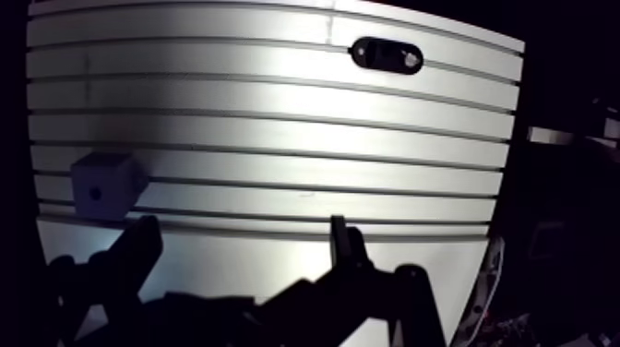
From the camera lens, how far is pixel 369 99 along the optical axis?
481mm

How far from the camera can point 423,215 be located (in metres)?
0.55

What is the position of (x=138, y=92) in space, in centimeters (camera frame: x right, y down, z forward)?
(-23.4, -12.6, 44.3)

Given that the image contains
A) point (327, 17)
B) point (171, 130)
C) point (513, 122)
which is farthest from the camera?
point (513, 122)

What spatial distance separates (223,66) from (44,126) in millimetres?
306

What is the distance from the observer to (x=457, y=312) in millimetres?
619

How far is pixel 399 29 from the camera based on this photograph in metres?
0.45

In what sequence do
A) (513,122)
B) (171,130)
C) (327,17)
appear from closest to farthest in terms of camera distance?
(327,17)
(171,130)
(513,122)

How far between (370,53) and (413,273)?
39.5 centimetres

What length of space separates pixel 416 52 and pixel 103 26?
1.457 ft

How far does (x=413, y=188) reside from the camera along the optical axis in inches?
21.02

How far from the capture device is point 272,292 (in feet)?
1.83

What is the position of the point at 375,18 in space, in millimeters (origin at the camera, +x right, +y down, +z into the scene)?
(97, -229, 449)

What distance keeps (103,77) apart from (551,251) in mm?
2429

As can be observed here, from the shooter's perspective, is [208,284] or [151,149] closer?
[151,149]

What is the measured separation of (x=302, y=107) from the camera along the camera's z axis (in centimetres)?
47.6

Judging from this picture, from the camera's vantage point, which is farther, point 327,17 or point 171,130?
point 171,130

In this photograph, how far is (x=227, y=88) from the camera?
45.7cm

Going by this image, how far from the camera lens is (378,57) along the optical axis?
0.45 m

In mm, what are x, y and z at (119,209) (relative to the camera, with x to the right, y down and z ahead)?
(-248, 36, 423)

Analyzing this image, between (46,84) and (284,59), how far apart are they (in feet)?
1.21

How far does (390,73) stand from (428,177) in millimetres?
173

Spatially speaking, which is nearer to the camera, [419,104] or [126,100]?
[126,100]
